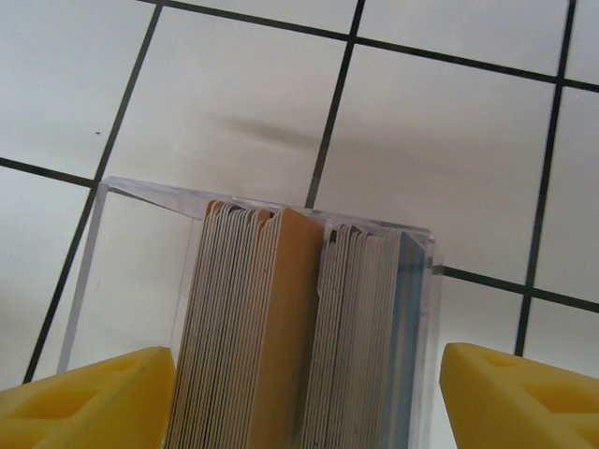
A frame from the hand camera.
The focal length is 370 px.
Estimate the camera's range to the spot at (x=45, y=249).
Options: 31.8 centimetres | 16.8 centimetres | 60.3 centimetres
16.8 centimetres
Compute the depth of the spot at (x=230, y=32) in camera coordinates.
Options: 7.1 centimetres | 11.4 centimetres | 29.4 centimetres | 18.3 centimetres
18.3 centimetres
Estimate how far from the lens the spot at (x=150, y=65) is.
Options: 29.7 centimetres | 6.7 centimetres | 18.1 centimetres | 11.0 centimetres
18.1 centimetres
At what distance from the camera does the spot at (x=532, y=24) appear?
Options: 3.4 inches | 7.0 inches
7.0 inches
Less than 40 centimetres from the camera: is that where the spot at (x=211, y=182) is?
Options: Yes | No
Yes
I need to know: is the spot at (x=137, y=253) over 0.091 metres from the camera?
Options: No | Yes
Yes
